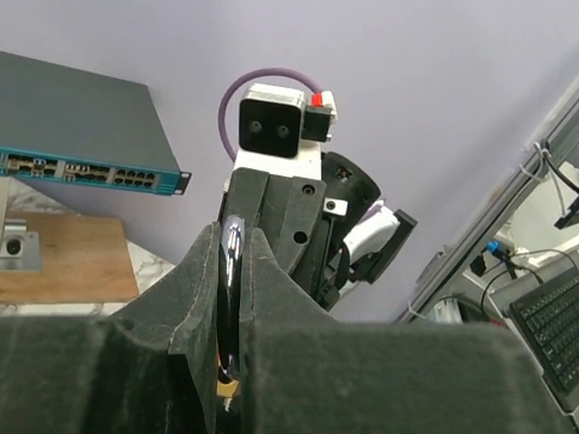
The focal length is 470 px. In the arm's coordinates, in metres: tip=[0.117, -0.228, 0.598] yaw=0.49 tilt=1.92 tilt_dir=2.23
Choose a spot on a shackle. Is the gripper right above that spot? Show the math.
Shackle: pixel (232, 270)
Spot straight below the gripper: below the image
Offset right in the image ≈ -0.004 m
Offset up in the image ≈ -0.029 m (measured in the arm's xy plane; from this camera angle, the point appears above the landing spot)
Image right, in the arm's axes = (cos(yaw), sin(yaw)) = (cos(0.49), sin(0.49)) = (0.882, 0.471)
Image up, in the arm's axes = (-sin(yaw), cos(yaw)) = (-0.471, 0.882)
Move = offset right * image right + offset up * image up = -0.004 * (0.882, 0.471) + (-0.029) * (-0.471, 0.882) = (0.010, -0.027) m
Target = tip + move = (0.117, -0.228) + (0.010, -0.027) = (0.127, -0.255) m
Length of the move = sqrt(0.010^2 + (-0.027)^2) = 0.029 m
Lined up (within 0.02 m)? 0.029 >= 0.02, so no
